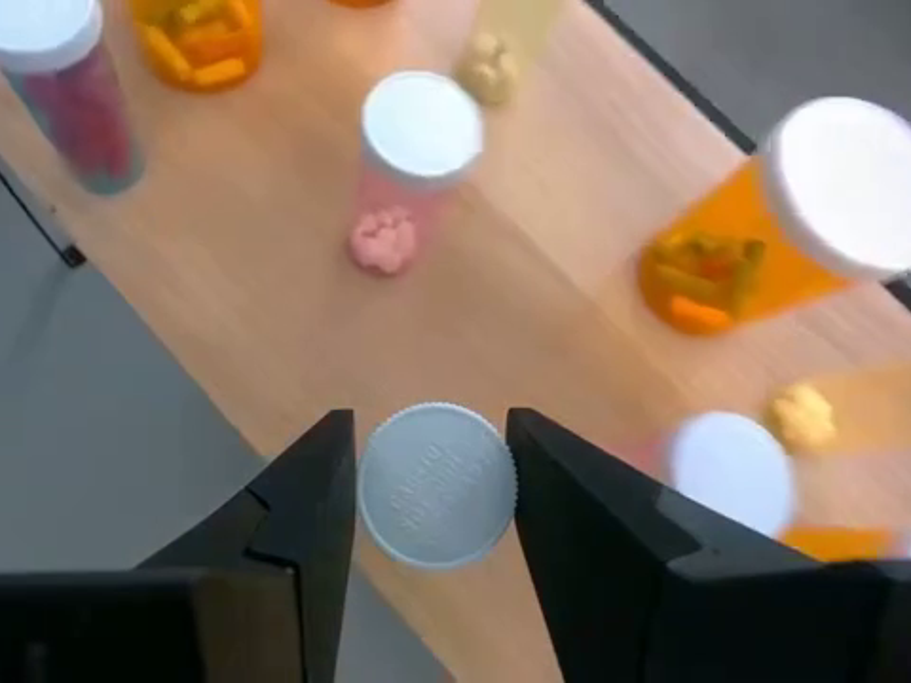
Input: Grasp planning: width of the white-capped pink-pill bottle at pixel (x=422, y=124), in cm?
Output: 2.2 centimeters
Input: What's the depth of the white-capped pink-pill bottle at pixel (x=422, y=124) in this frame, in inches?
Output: 5.1 inches
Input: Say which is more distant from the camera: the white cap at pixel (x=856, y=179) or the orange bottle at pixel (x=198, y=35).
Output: The orange bottle
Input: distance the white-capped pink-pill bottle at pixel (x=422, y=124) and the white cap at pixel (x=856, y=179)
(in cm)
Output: 10.0 centimeters
